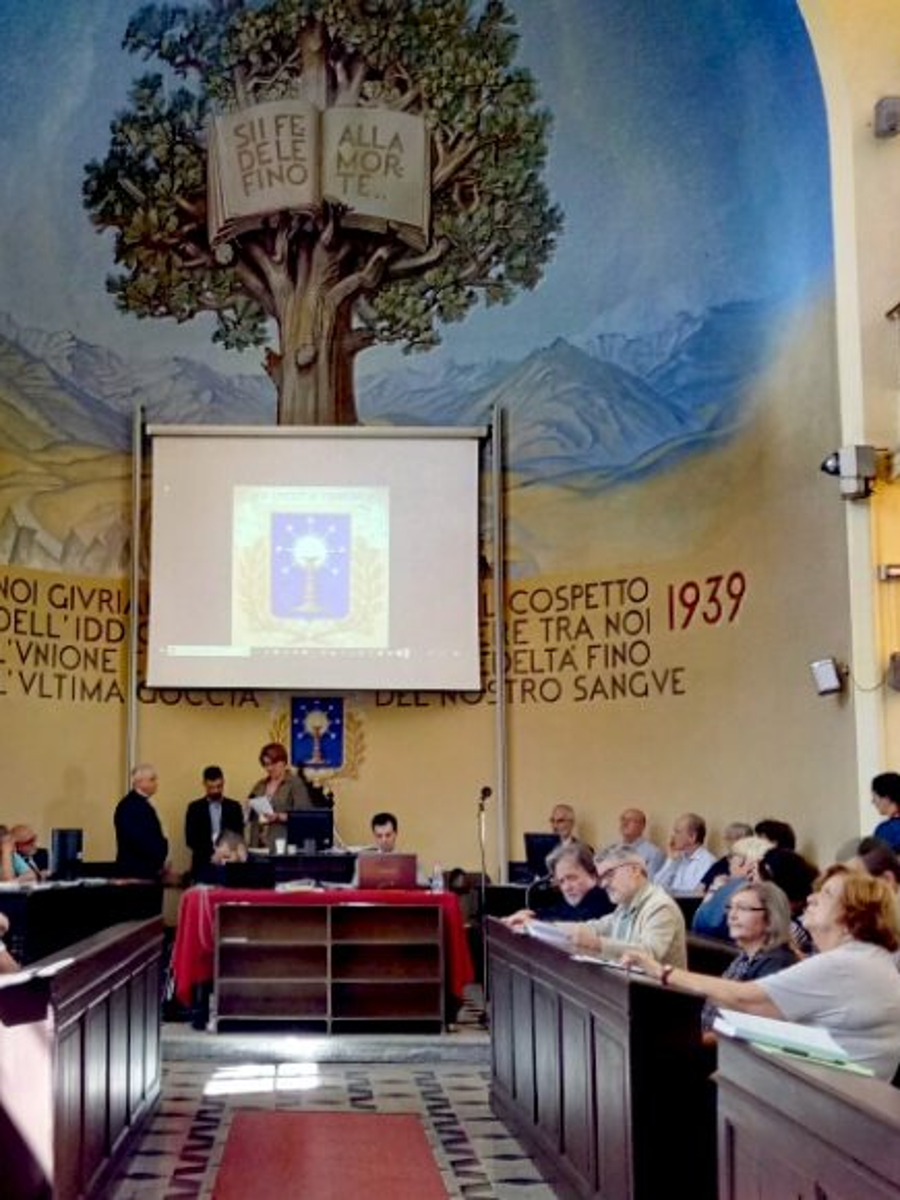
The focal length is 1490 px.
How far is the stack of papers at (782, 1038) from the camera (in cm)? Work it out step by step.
Opposite edges: (712, 1028), (872, 1069)
Physical size: about 34.3 cm
Apparent size = sqrt((872 - 712)^2 + (1069 - 1028)^2) = 165 px
Distance from the camera = focal length * physical size / apparent size = 1490 * 34.3 / 165 = 309.7 cm
